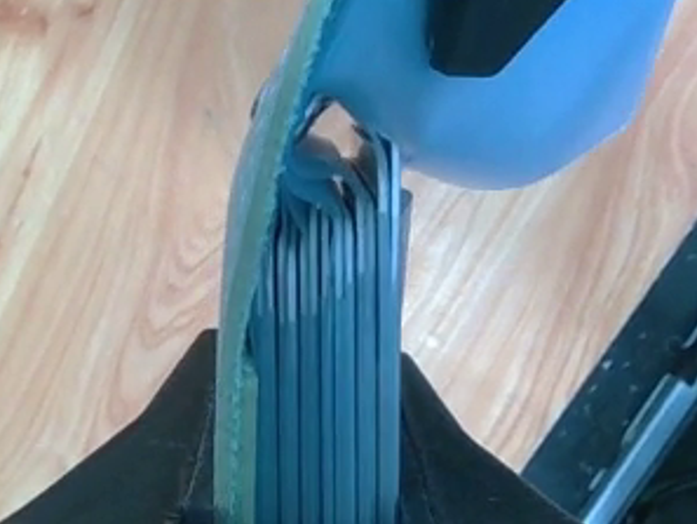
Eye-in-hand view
Question: I'd like to know the distance between the point at 195,414 and the point at 43,135. (in inches)
Answer: 14

Question: Camera-wise, the point at 672,464 or the point at 172,513, which is closer?
Answer: point at 172,513

Question: What depth does the camera see the point at 195,414 at in inches?
Answer: 4

Question: Relative to the camera, is the point at 322,492 nearer than the point at 604,264? True or false?
Answer: True

Question: How far from the camera would you say the point at 43,135 is in inches?
Answer: 17

